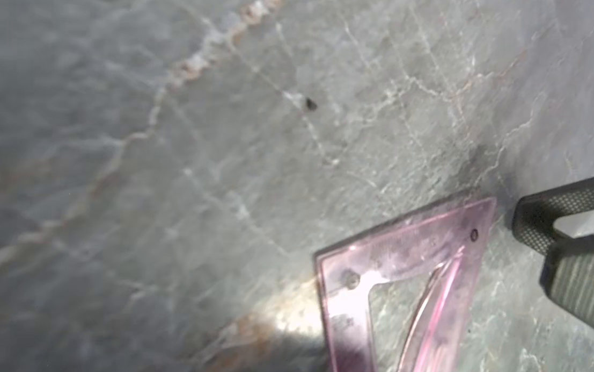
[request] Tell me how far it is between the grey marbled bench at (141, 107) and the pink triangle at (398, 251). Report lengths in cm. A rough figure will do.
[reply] Roughly 7 cm in a straight line.
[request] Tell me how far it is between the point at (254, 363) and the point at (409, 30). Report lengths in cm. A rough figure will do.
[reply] Roughly 9 cm in a straight line.
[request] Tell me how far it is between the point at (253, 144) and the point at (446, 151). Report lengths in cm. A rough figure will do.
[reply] Roughly 6 cm in a straight line.
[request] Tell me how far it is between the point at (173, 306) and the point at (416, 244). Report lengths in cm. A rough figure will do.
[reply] Roughly 6 cm in a straight line.
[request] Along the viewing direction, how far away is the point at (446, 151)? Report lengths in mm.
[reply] Maybe 105 mm.
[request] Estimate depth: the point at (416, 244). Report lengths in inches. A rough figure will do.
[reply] It's 4 in away.
